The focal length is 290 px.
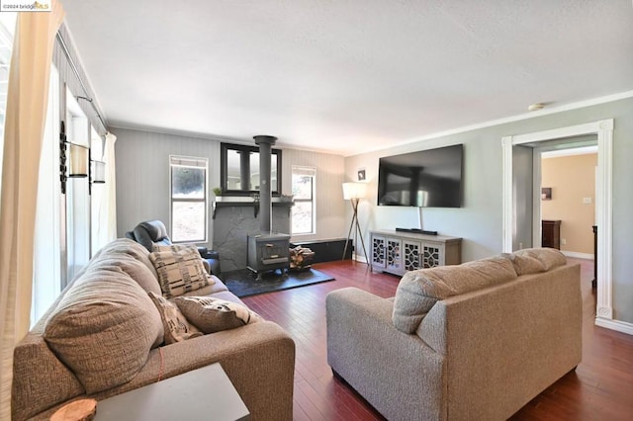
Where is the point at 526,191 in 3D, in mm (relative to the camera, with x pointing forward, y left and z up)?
(4008, -2908, 267)

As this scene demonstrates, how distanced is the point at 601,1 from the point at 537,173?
297 centimetres

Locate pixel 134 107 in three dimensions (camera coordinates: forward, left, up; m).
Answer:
(3.43, 2.16, 1.22)

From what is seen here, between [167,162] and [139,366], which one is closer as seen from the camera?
[139,366]

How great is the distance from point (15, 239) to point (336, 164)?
586 cm

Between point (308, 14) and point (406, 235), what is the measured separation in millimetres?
3732

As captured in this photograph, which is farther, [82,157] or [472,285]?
[82,157]

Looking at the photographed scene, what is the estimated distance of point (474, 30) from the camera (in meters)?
1.87

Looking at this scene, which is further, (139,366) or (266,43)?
(266,43)

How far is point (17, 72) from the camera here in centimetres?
102

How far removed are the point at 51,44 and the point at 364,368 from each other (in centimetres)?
223

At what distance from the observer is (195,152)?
4.92 m

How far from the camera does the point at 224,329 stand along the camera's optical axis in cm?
142

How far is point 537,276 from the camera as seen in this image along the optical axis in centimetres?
181

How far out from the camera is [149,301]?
4.64ft

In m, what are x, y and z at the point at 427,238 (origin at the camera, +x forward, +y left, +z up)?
(4.44, -1.71, -0.43)

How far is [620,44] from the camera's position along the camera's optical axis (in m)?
2.02

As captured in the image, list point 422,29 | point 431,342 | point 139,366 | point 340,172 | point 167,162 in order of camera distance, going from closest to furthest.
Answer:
point 139,366, point 431,342, point 422,29, point 167,162, point 340,172

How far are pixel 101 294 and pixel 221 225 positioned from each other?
13.3 ft

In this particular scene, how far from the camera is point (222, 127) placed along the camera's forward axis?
4352 mm

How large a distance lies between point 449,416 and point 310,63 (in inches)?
96.8

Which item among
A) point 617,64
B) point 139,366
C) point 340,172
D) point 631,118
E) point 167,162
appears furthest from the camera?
point 340,172

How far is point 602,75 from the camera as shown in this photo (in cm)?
251
